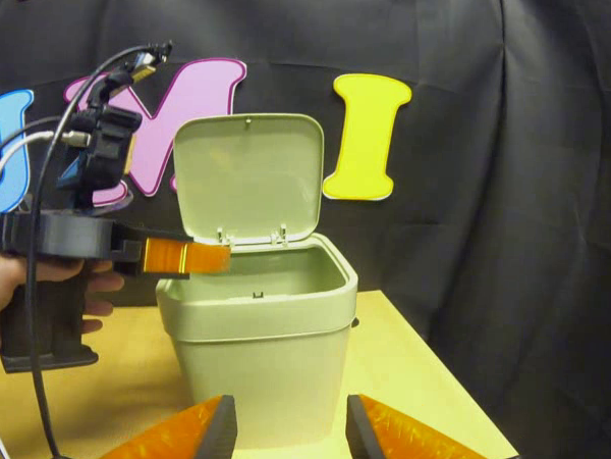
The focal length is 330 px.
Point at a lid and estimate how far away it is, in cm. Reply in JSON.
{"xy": [247, 155], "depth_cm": 39.5}
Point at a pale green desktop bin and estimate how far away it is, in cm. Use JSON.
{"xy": [257, 318], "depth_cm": 27.8}
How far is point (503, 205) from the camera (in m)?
0.626
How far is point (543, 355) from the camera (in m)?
0.544
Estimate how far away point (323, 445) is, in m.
0.381
